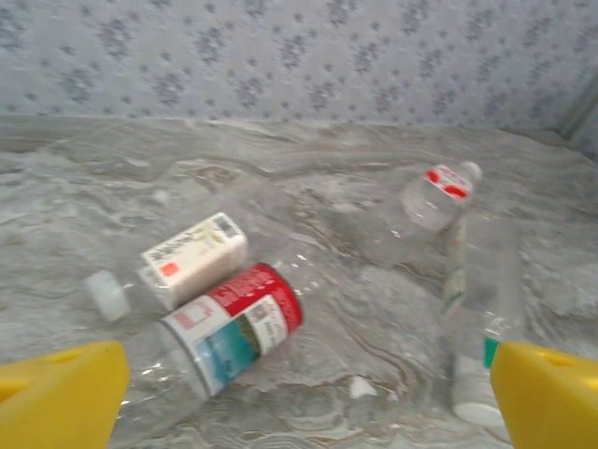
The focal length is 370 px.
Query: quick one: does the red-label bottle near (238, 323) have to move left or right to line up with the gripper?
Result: right
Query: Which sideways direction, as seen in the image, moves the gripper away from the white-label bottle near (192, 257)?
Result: right
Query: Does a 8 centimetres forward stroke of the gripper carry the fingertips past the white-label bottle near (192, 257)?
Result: no
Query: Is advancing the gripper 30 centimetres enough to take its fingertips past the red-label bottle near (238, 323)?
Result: yes
